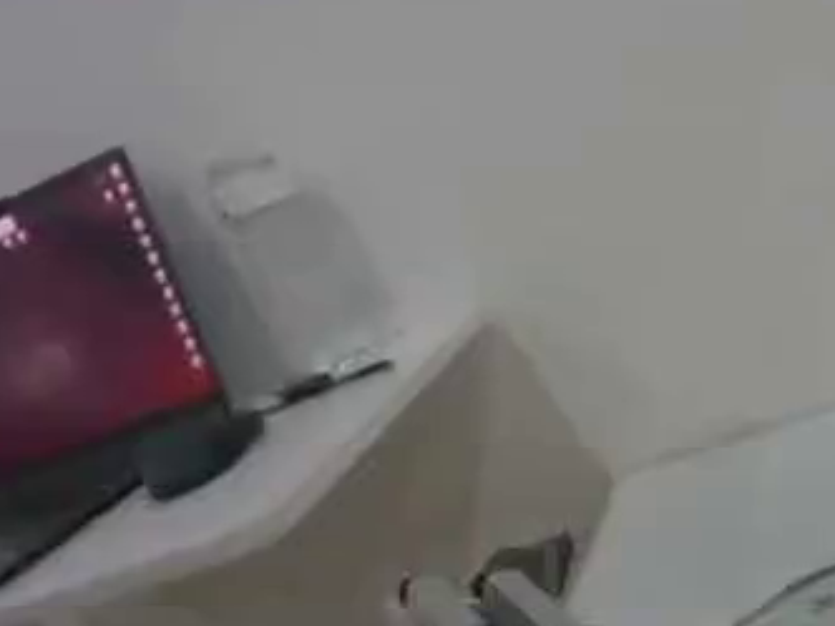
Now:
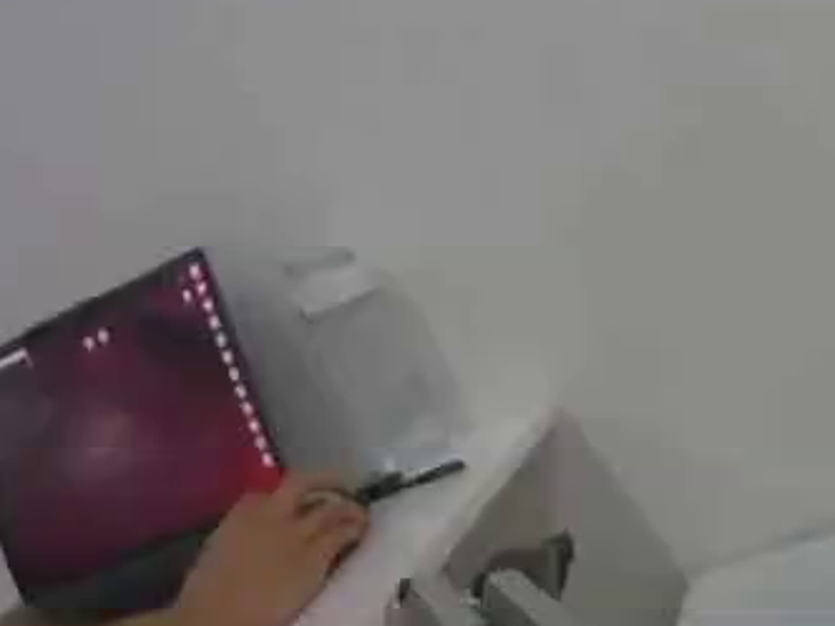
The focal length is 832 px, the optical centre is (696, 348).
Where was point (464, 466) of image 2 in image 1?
[390, 365]
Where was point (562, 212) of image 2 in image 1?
[487, 117]
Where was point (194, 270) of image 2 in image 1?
[115, 170]
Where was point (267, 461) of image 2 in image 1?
[196, 361]
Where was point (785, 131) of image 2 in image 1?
[706, 41]
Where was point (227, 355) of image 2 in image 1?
[153, 256]
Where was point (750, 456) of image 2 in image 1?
[672, 361]
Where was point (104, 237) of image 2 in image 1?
[17, 133]
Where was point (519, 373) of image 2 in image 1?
[447, 278]
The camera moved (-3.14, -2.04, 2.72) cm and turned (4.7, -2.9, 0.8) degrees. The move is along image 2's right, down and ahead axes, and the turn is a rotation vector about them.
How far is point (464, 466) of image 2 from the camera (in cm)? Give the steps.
Same point in image 1: (390, 365)
Lens distortion: small
Without the rotation = (390, 365) rotated by (-4.7, 2.9, -0.8) degrees = (436, 437)
Disparity in y = 437 − 466 = -29 px
Pixels from centre = 437 − 348 = 89 px
Depth = (focal length × move down − pixels from centre × move ahead) ÷ disparity = (832 × (-2.04) − 89 × 2.72) ÷ (-29) = (-1697.28 − 242.08) ÷ (-29) = -1939.36 ÷ (-29) = 66.9 cm
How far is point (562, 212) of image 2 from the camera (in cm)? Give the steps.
Same point in image 1: (487, 117)
Lens distortion: small
Without the rotation = (487, 117) rotated by (-4.7, 2.9, -0.8) degrees = (532, 194)
Disparity in x = 532 − 562 = -30 px
Pixels from centre = 532 − 696 = -164 px
Depth = (focal length × move right − pixels from centre × move ahead) ÷ disparity = (832 × (-3.14) − (-164) × 2.72) ÷ (-30) = (-2612.48 − (-446.08)) ÷ (-30) = -2166.4 ÷ (-30) = 72.2 cm
